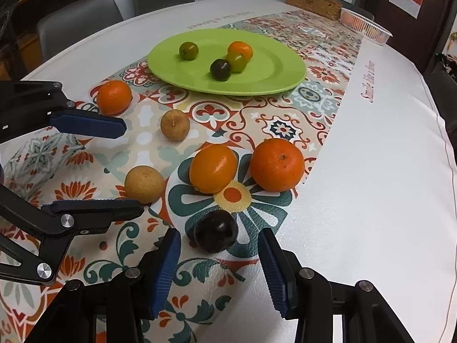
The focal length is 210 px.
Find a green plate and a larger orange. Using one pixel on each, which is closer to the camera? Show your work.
Green plate: at (276, 68), depth ≈ 26.0 cm
Larger orange: at (277, 165), depth ≈ 14.1 cm
Comparison: 14.1 < 26.0
Closer: larger orange
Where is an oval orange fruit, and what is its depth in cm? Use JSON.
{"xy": [114, 96], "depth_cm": 18.5}
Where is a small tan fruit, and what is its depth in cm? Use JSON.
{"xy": [145, 183], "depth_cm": 13.7}
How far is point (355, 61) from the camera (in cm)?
35.4
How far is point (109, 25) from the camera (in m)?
0.64
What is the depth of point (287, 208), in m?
0.16
